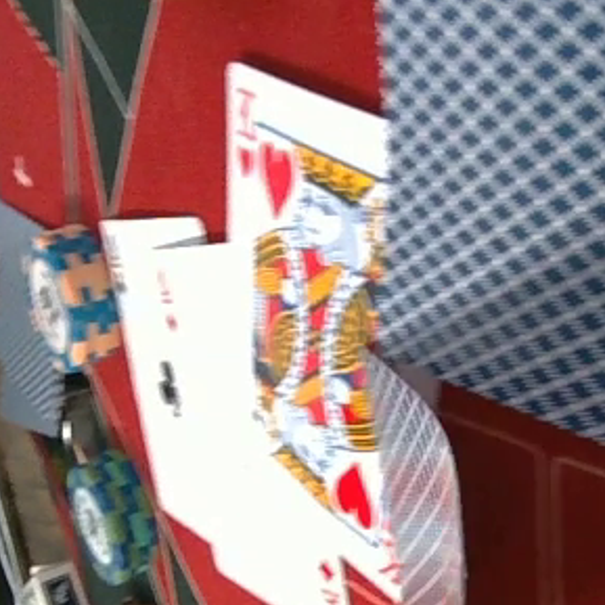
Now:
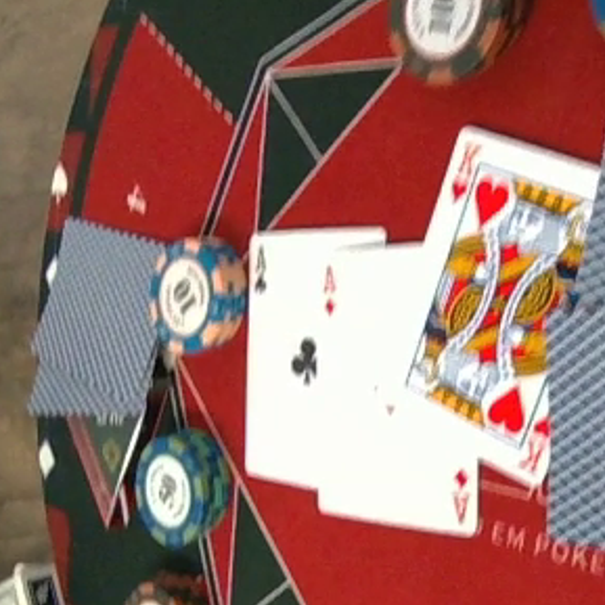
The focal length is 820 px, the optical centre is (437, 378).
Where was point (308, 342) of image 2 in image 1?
[166, 366]
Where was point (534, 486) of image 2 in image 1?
[398, 603]
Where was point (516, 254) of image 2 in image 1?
[318, 266]
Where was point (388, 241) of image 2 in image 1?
[204, 237]
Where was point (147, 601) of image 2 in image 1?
out of view
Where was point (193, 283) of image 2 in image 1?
[51, 291]
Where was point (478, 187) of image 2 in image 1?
[262, 160]
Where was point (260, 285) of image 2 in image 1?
[121, 287]
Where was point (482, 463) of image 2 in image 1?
[345, 561]
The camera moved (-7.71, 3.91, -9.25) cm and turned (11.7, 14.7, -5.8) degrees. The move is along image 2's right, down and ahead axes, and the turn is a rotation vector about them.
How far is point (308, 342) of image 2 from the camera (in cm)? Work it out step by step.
In image 1: (166, 366)
Lens distortion: small
With the camera's turn undone = (166, 366) rotated by (-11.7, -14.7, 5.8) degrees = (-108, 502)
Parallax in x = -108 - 308 = -416 px
Pixels from centre = -108 - 437 = -545 px
Depth = (focal length × move right - pixels from centre × move ahead) / parallax = (820 × (-7.71) - (-545) × (-9.25)) / (-416) = (-6322.2 - 5041.25) / (-416) = -11363.45 / (-416) = 27.3 cm
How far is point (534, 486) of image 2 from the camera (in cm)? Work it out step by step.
In image 1: (398, 603)
Lens distortion: small
With the camera's turn undone = (398, 603) rotated by (-11.7, -14.7, 5.8) degrees = (131, 798)
Parallax in x = 131 - 534 = -403 px
Pixels from centre = 131 - 437 = -306 px
Depth = (focal length × move right - pixels from centre × move ahead) / parallax = (820 × (-7.71) - (-306) × (-9.25)) / (-403) = (-6322.2 - 2830.5) / (-403) = -9152.7 / (-403) = 22.7 cm
